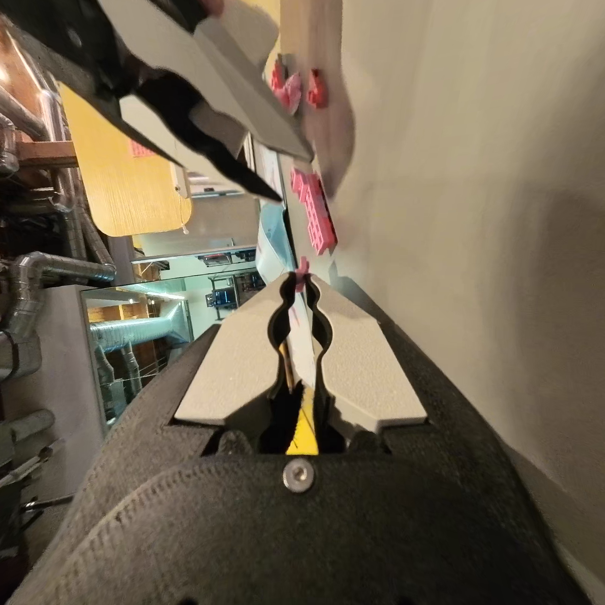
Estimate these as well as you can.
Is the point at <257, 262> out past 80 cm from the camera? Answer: no
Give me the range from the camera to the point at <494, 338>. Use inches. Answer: 2.3 in
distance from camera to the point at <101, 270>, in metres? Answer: 3.083 m
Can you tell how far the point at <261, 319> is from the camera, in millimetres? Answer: 98 mm
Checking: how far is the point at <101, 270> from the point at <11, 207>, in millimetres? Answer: 946 mm
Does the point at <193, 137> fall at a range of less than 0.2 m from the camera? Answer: yes
